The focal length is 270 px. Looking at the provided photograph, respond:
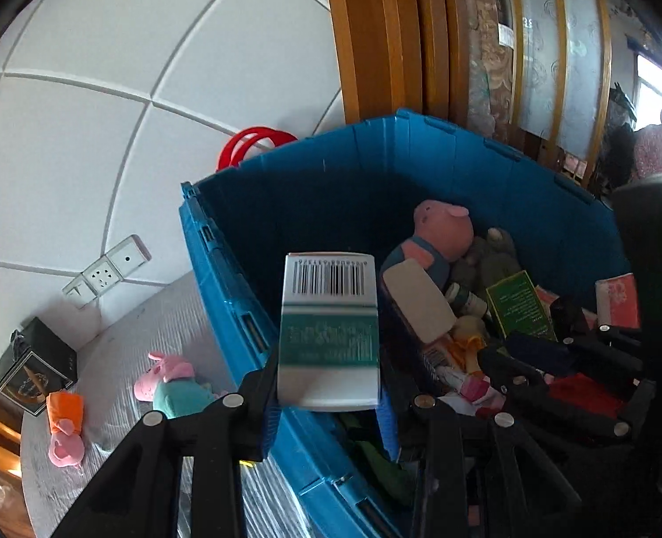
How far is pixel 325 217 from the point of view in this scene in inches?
18.27

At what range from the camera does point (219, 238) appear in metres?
0.223

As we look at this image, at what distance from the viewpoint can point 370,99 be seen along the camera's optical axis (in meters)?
0.571

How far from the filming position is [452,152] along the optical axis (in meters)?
0.374

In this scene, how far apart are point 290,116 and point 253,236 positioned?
0.375 meters

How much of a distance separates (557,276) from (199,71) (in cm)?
73.2

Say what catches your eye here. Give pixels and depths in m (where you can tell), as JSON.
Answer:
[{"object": "blue bin", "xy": [327, 189], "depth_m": 0.441}, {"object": "red case", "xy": [252, 141], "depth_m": 0.424}, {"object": "grey table", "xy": [119, 349], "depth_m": 0.495}, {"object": "green-and-white medicine box", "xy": [329, 331], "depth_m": 0.094}, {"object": "teal-dressed pig plush", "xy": [173, 384], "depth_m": 0.341}, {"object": "black gift box", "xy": [35, 370]}]

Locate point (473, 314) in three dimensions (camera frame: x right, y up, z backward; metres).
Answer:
(0.194, -0.060, -0.330)

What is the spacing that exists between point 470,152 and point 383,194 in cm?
20.1

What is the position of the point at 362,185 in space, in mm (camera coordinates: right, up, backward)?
(56, 151, -474)

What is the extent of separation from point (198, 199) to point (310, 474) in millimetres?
288

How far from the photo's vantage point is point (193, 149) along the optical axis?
49.8 cm

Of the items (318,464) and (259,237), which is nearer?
(318,464)

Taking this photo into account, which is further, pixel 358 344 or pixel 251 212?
pixel 251 212

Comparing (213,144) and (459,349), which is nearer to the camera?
(459,349)

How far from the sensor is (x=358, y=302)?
0.098 meters

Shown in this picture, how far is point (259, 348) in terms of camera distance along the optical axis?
0.137 m

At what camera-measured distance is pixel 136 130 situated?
1.285 feet
